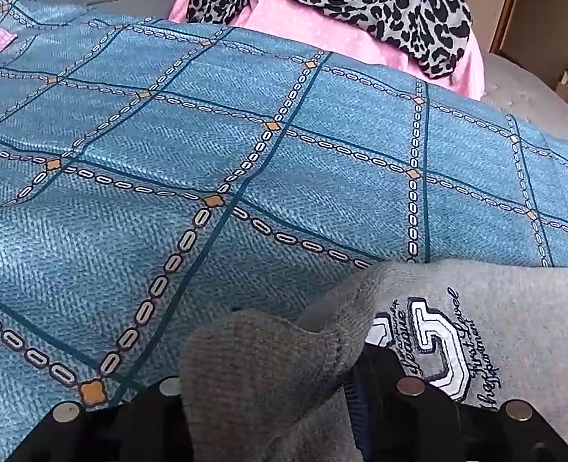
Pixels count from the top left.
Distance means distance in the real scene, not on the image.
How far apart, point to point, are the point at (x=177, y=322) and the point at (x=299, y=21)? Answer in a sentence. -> It's about 0.706 m.
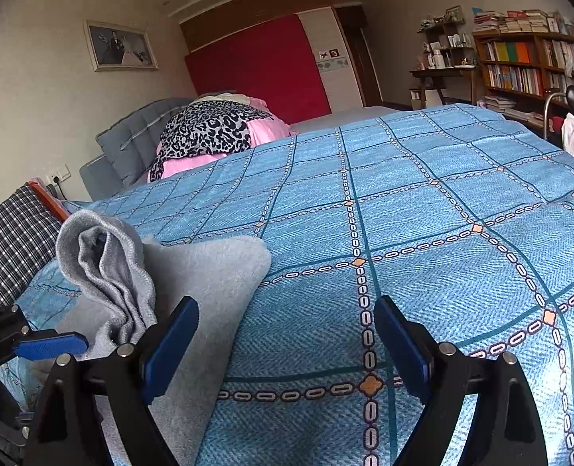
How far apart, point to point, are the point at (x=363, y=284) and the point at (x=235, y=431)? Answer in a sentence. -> It's about 0.143 m.
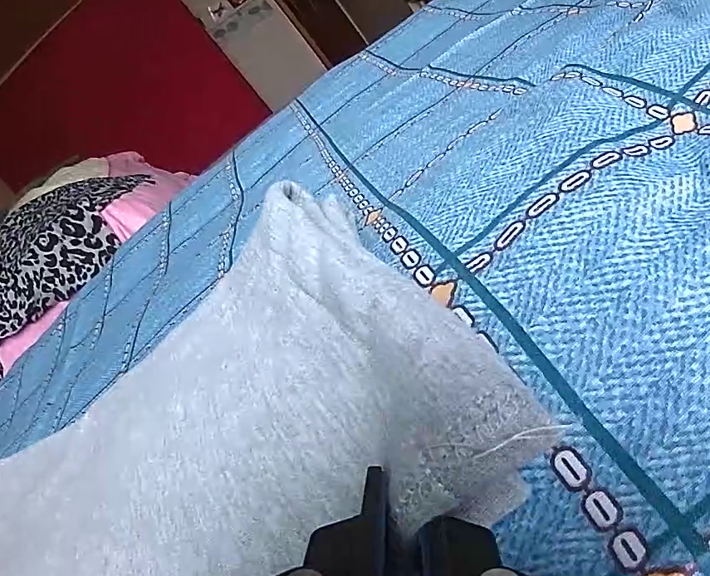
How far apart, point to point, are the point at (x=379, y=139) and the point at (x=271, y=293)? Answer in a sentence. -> It's about 0.242 m.
